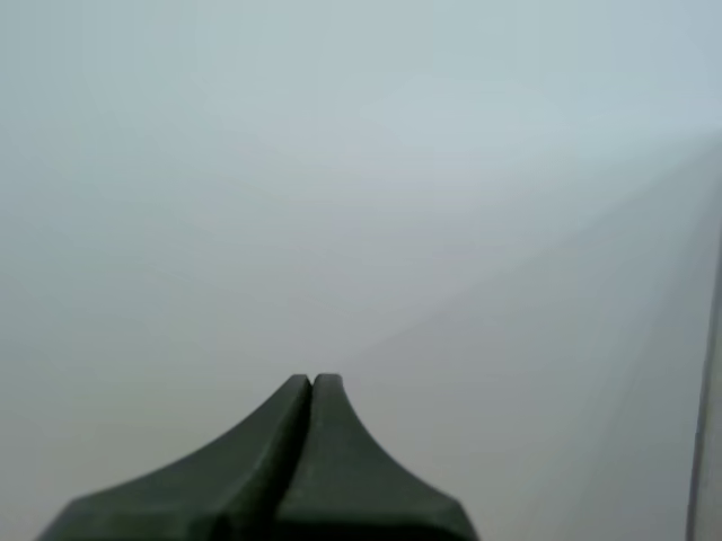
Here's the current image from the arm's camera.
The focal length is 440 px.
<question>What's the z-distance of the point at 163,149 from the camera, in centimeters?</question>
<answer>47.6</answer>
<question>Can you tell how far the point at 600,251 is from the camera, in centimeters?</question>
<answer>49.0</answer>
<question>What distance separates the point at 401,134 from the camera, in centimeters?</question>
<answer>49.3</answer>
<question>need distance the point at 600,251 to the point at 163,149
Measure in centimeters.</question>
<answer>50.0</answer>
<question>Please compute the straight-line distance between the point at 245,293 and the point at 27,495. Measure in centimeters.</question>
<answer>30.9</answer>
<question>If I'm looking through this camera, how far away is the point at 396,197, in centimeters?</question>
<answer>48.5</answer>
